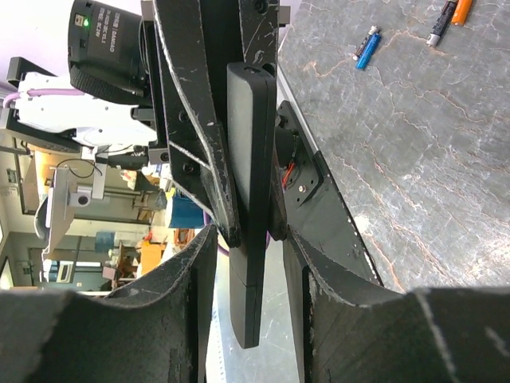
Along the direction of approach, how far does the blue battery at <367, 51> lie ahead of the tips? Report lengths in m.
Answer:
0.287 m.
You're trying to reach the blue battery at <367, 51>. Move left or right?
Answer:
Right.
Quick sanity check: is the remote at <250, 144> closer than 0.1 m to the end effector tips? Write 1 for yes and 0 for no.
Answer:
1
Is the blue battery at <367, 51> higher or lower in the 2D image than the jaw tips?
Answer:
Higher.
